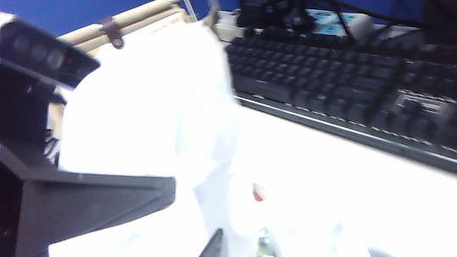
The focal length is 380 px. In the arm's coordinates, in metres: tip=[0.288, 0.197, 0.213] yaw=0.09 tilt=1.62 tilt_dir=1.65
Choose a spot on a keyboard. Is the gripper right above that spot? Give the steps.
Keyboard: pixel (373, 101)
Spot straight below the gripper: below the picture
Error right in the picture: about 0.069 m
Error up in the picture: about 0.259 m
Picture right, in the arm's axes = (cos(yaw), sin(yaw)) = (cos(0.09), sin(0.09)) = (0.996, 0.090)
Picture up, in the arm's axes = (-sin(yaw), cos(yaw)) = (-0.090, 0.996)
Move = error right * picture right + error up * picture up = 0.069 * (0.996, 0.090) + 0.259 * (-0.090, 0.996) = (0.045, 0.264) m
Goal = tip + move = (0.288, 0.197) + (0.045, 0.264) = (0.333, 0.461) m
Length of the move = sqrt(0.045^2 + 0.264^2) = 0.268 m
Lined up (within 0.02 m)? 0.268 >= 0.02, so no
